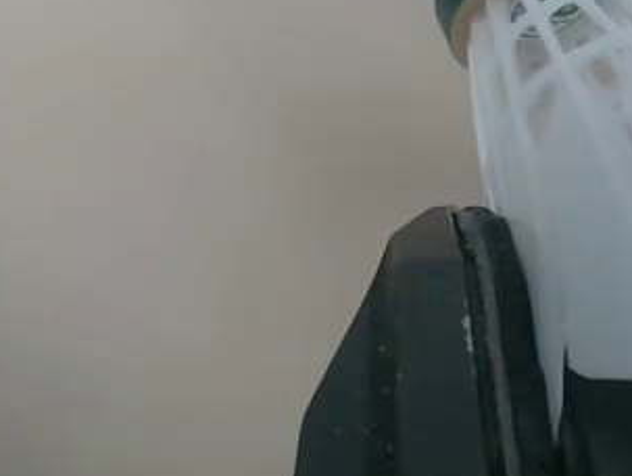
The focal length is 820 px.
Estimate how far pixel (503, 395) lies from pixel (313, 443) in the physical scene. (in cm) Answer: Estimated: 1.5 cm.
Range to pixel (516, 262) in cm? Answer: 7.3 cm.
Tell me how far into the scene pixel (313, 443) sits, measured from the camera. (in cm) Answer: Looks like 6.4 cm.
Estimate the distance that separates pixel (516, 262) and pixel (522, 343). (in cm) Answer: I get 1.0 cm.
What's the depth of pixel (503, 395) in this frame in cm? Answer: That's 6.2 cm.
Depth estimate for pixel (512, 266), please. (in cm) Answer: Estimated at 7.3 cm.
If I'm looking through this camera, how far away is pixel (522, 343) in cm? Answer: It's about 6.5 cm away.
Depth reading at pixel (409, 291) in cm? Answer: Looks like 7.0 cm.
